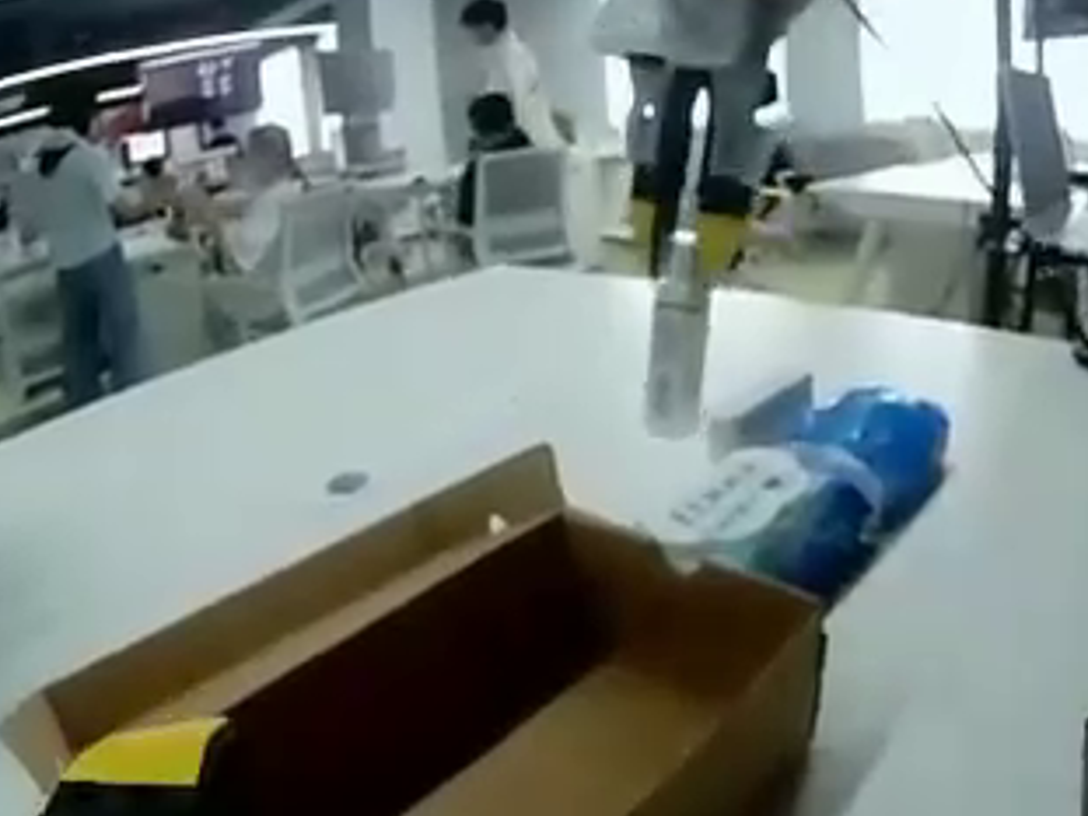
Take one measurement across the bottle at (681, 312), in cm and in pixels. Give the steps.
Real size ≈ 12.6 cm
Opposite edges: (670, 437), (689, 227)
Size in the image = √((689 − 670)² + (437 − 227)²) = 211 px
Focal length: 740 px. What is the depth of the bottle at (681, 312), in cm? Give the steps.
Depth = focal length × real size ÷ size in the image = 740 × 12.6 ÷ 211 = 44.2 cm
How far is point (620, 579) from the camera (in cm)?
37.1
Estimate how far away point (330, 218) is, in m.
2.777
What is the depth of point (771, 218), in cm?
393.7
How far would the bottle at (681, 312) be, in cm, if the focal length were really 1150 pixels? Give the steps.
Depth = focal length × real size ÷ size in the image = 1150 × 12.6 ÷ 211 = 68.7 cm
